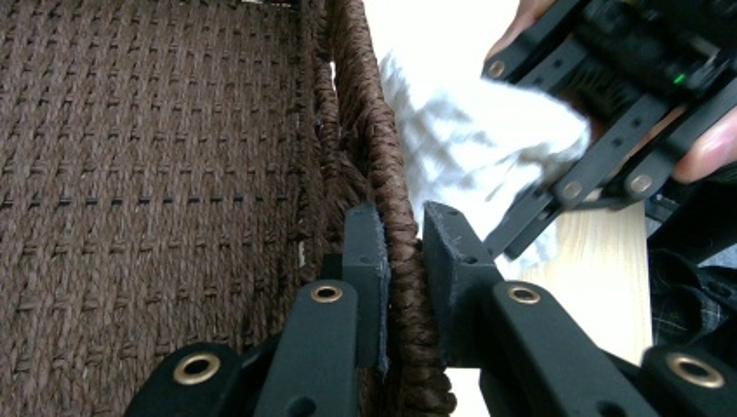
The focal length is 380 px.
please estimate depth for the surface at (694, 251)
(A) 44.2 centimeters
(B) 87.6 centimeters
(A) 44.2 centimeters
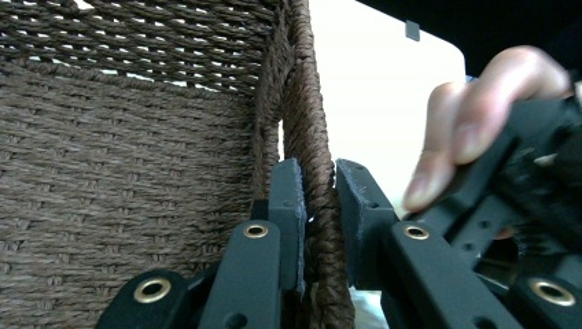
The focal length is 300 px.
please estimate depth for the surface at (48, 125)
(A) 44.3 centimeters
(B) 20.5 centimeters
(B) 20.5 centimeters
